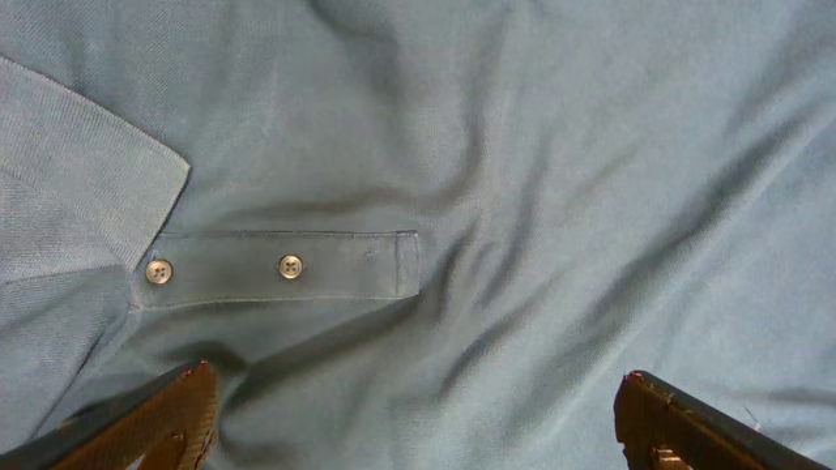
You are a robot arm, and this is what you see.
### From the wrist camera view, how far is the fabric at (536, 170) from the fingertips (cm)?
17.6 centimetres

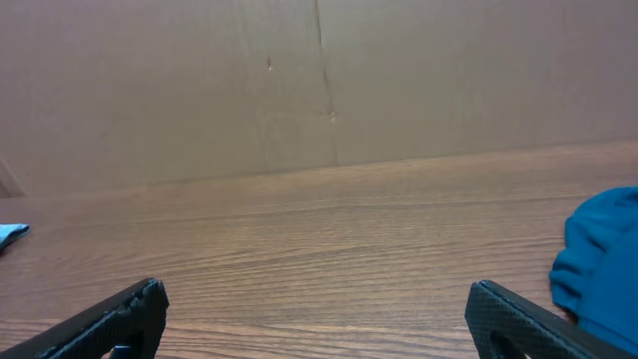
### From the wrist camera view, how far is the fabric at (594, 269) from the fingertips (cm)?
32.8 centimetres

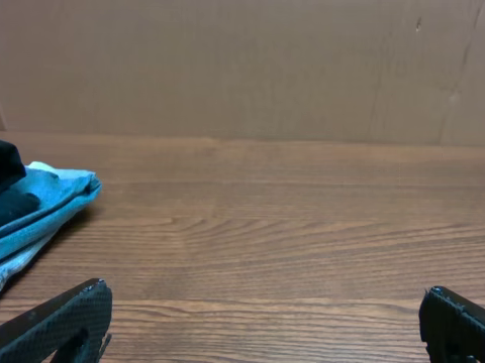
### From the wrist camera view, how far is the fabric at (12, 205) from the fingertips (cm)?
29.7 centimetres

